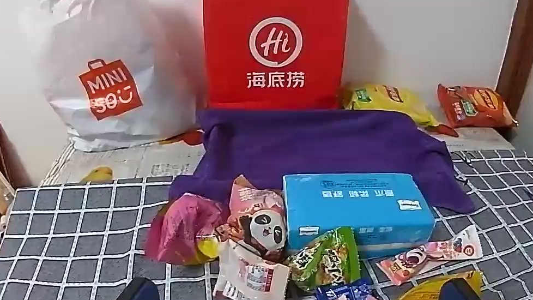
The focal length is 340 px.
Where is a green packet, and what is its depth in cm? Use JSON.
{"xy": [328, 259], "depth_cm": 30.0}
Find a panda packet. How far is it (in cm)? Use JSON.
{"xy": [255, 223], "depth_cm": 30.3}
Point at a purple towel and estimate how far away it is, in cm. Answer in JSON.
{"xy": [261, 147], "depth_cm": 52.2}
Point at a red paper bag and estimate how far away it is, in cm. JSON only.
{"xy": [273, 28], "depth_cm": 48.8}
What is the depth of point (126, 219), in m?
0.376
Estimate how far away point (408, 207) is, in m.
0.342
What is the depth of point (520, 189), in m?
0.472
